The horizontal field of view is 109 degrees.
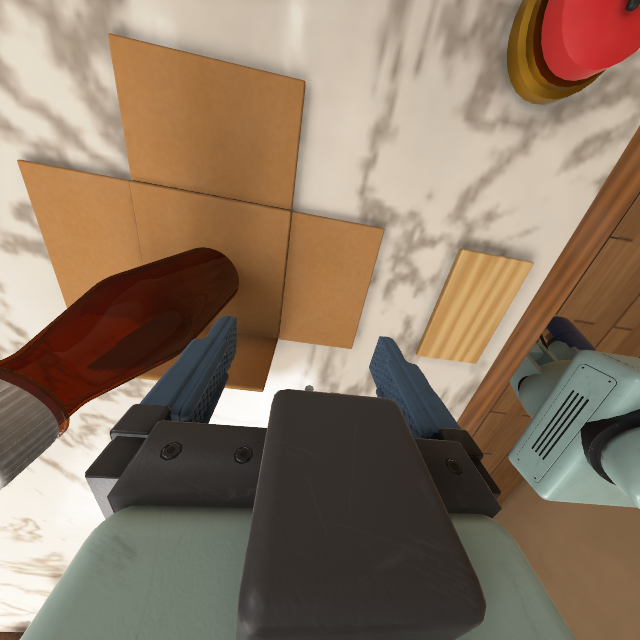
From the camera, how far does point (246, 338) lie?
0.832ft

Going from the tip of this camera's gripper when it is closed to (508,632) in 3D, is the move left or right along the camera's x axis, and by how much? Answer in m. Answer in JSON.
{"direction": "right", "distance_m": 0.042}

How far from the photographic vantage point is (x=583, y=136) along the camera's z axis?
0.636ft

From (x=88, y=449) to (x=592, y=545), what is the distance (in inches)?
110.52

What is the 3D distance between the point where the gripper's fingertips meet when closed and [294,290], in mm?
100

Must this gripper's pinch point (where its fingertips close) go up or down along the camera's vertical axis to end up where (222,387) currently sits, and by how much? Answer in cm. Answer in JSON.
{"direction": "down", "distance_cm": 2.0}

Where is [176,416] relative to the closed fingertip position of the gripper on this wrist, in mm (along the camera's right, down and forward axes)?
(-41, 17, -78)

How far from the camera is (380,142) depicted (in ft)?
0.632

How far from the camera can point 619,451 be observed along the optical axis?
347mm

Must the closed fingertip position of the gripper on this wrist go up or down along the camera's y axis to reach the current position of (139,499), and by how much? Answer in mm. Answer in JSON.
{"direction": "down", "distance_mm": 21}

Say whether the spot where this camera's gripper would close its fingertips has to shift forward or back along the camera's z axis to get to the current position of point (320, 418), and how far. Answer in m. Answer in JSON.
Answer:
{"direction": "back", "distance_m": 0.109}

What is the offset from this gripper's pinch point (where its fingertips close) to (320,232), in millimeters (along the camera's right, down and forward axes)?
(9, -100, 61)

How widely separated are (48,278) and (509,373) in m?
0.567

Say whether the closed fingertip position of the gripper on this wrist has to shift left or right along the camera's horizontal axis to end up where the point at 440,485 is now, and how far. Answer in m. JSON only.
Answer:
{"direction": "right", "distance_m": 0.041}

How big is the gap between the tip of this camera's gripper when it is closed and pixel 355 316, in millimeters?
114

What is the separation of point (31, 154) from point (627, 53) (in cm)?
44.1

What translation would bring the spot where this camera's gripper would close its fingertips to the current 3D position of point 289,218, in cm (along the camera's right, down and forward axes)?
(-2.0, -11.0, 5.3)

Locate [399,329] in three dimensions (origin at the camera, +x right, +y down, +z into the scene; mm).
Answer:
(95, 11, 273)

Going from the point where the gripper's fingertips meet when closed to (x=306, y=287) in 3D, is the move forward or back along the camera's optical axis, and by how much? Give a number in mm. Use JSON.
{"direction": "forward", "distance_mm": 84}

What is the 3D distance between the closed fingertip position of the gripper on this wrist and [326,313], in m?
0.102
